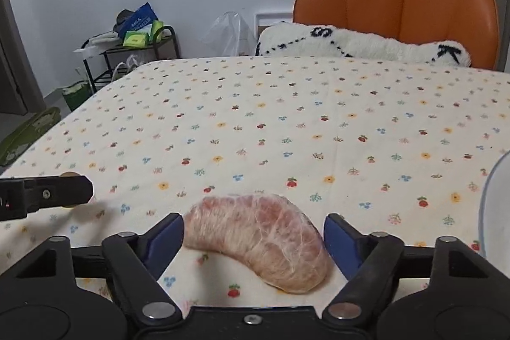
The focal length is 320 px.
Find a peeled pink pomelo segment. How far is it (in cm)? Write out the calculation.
Position in the image: (263, 231)
Opposite edges: (246, 265), (278, 196)
Apparent span = √((278 − 246)² + (265 − 196)²) = 76 px
Real span ≈ 4.3 cm
Distance = focal length × real span ÷ apparent span = 320 × 4.3 ÷ 76 = 18.1 cm
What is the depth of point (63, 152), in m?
0.29
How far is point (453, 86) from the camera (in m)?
0.30
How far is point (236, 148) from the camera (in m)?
0.26
